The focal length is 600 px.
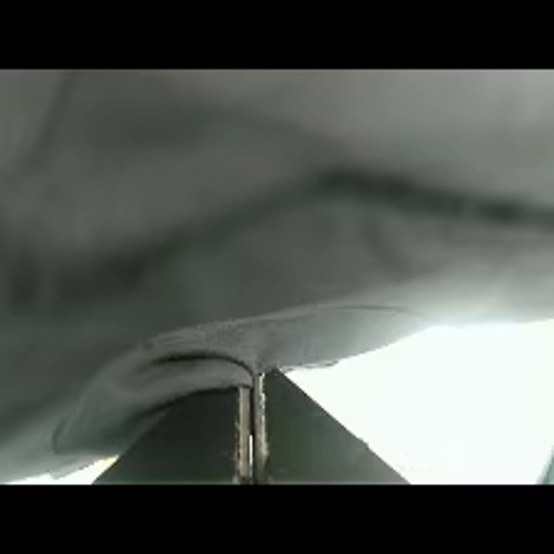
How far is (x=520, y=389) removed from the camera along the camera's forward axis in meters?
0.59

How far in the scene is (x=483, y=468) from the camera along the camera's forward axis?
601 mm

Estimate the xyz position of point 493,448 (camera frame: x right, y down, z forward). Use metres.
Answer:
(0.238, 0.164, 0.601)

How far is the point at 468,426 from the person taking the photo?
0.56m

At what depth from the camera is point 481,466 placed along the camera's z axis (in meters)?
0.59

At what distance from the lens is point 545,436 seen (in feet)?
2.18

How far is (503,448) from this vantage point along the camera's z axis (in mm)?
614

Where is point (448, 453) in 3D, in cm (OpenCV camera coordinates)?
(17.5, 15.4, 54.5)

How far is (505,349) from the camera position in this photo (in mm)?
544

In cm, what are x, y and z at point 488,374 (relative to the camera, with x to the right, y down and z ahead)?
(21.0, 8.1, 54.3)

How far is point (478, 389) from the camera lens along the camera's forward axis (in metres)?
0.54

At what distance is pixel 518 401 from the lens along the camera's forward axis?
1.966ft
